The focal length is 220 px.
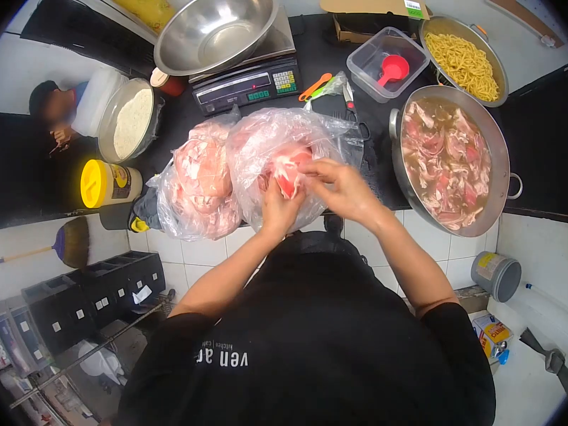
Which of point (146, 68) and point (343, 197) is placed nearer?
point (343, 197)

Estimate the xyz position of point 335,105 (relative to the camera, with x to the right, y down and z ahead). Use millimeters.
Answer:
(155, -322, 579)

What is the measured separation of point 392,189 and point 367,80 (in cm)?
32.8

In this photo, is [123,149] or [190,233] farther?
[123,149]

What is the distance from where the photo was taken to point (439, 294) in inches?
10.38

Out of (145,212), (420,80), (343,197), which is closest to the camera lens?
(343,197)

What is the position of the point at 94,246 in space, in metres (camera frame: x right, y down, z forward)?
(-1.543, 0.267, 1.248)

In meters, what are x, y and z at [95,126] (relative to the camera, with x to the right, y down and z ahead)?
(-0.794, -0.370, 0.602)

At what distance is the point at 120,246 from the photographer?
1630 mm

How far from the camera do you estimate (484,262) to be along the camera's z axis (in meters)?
1.062

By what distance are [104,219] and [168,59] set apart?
778mm

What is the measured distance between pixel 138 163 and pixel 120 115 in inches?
10.92

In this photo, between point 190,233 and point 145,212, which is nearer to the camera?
point 190,233

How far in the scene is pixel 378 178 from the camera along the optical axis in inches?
23.54

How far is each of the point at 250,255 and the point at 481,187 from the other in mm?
642

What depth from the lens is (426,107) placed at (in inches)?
17.46

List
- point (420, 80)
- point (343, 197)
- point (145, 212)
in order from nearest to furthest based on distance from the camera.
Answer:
1. point (343, 197)
2. point (420, 80)
3. point (145, 212)

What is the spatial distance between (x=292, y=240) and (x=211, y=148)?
0.315 meters

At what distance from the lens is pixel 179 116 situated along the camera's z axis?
0.665 meters

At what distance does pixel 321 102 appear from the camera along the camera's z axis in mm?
585

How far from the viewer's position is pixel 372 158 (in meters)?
0.588

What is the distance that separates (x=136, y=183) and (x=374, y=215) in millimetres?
805

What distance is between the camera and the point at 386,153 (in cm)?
57.6
